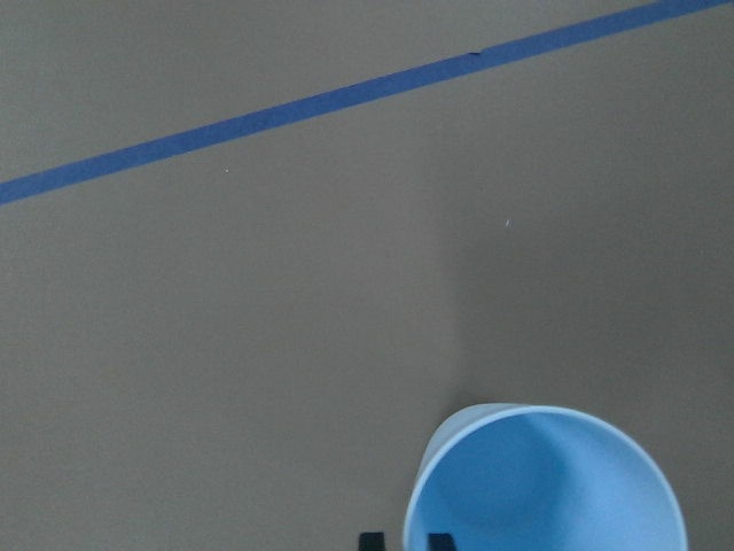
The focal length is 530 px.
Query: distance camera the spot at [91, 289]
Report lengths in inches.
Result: 9.5 in.
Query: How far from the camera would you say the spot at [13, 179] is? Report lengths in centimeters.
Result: 24.8 cm.
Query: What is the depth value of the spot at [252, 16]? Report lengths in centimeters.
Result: 25.7 cm.
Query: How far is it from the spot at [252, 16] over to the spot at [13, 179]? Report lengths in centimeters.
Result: 13.7 cm.
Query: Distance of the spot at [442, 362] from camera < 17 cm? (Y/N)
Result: N.
